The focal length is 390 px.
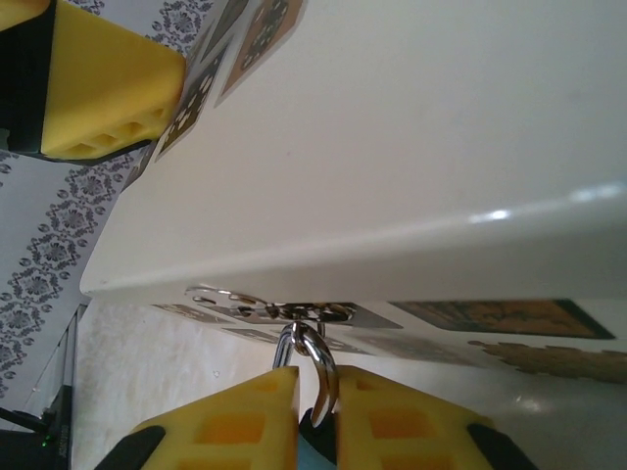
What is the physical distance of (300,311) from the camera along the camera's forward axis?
86mm

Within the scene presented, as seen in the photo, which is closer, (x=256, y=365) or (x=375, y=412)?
(x=375, y=412)

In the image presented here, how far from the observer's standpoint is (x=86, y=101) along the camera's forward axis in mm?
135

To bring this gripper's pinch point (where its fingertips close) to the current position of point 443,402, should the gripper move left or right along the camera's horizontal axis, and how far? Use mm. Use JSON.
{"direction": "right", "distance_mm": 24}

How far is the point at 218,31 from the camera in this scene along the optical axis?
0.479 feet

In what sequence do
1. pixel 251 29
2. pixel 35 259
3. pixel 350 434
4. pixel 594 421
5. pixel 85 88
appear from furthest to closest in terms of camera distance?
pixel 35 259
pixel 85 88
pixel 251 29
pixel 594 421
pixel 350 434

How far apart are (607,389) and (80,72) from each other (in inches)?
7.08

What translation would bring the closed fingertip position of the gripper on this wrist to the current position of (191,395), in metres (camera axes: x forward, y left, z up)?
(0.128, 0.071, -0.055)

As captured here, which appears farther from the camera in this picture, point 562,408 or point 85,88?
point 85,88

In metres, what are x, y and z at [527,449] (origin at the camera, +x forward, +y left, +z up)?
(0.089, -0.050, -0.049)

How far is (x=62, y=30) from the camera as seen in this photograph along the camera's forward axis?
0.14m

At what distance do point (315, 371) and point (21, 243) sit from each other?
1.998 ft

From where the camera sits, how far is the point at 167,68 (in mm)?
128

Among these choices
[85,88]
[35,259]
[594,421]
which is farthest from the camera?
[35,259]

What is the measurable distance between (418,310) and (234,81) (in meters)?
0.07

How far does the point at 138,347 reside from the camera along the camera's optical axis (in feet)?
1.06

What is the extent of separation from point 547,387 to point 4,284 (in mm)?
711

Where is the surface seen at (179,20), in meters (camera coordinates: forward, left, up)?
(0.609, 0.214, 0.350)

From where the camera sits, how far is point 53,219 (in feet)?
1.92

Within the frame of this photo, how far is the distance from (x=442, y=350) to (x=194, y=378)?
17.9cm

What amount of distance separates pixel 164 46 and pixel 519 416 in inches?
5.97

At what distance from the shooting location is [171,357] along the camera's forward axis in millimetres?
264

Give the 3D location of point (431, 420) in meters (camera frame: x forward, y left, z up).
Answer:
(0.066, -0.020, -0.031)

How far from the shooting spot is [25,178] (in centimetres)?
55.7

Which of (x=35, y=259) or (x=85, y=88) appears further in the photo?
(x=35, y=259)

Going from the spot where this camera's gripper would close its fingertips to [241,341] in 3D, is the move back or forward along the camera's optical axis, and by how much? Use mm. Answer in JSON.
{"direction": "forward", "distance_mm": 111}

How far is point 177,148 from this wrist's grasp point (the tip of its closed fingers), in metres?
0.08
